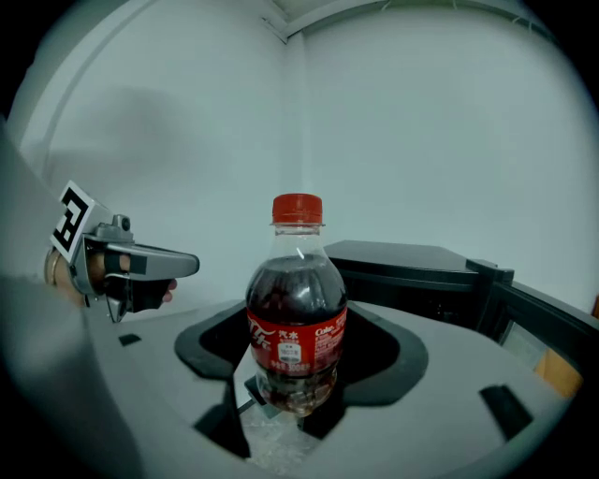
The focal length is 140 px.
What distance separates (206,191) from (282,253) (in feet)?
1.635

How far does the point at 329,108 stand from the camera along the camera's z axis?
538 mm

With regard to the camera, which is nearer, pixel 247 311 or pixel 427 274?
pixel 247 311

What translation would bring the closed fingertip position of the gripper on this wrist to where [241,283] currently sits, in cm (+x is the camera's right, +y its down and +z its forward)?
(-24.0, 15.0, 45.3)

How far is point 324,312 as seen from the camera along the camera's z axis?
5.8 centimetres

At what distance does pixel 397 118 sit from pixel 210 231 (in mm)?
837

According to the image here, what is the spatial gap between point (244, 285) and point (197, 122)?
0.665 meters

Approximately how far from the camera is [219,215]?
47.2 centimetres

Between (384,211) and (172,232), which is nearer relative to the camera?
(172,232)

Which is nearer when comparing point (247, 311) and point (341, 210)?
point (247, 311)

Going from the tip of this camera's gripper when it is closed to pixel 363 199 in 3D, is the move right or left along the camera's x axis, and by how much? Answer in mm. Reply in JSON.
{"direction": "right", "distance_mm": 261}

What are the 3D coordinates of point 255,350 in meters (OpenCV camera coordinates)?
(-0.025, 0.064, 0.065)

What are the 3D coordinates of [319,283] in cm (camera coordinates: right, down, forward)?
(0.9, 2.2, 6.3)

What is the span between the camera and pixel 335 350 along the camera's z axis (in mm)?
62

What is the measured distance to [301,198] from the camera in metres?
0.069

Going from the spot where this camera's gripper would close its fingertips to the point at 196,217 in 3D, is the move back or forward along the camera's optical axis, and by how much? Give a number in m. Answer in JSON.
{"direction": "forward", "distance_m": 0.298}

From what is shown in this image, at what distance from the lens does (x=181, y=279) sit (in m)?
0.366

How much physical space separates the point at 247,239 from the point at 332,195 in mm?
409

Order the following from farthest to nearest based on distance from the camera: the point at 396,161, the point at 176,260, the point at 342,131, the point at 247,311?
1. the point at 342,131
2. the point at 396,161
3. the point at 176,260
4. the point at 247,311

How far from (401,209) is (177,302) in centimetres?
83.8

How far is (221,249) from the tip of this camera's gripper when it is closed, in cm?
47.3

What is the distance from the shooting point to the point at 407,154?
1.333 feet

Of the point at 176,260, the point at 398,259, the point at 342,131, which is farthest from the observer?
the point at 342,131

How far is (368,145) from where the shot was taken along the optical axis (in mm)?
482

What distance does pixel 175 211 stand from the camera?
0.348 meters

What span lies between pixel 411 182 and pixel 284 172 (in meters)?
0.556

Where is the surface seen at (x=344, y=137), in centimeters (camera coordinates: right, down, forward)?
(19.8, -42.6, 52.6)
